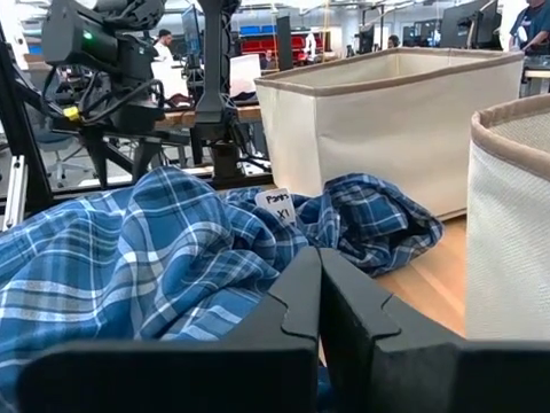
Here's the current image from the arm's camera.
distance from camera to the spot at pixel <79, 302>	18.8 cm.
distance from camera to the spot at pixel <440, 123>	47.6 cm.
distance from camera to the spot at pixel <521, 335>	19.6 cm.
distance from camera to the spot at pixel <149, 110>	49.8 cm.
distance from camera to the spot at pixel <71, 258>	20.8 cm.
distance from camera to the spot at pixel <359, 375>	6.7 cm.
